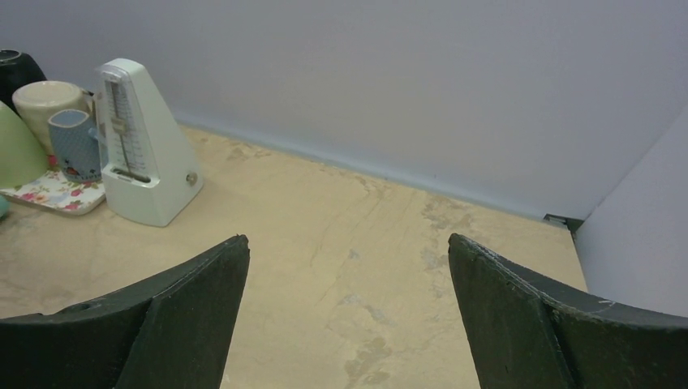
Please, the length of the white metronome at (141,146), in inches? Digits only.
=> 8.3
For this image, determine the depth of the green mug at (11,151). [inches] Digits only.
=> 18.4
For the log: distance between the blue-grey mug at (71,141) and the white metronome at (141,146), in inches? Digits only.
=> 5.3
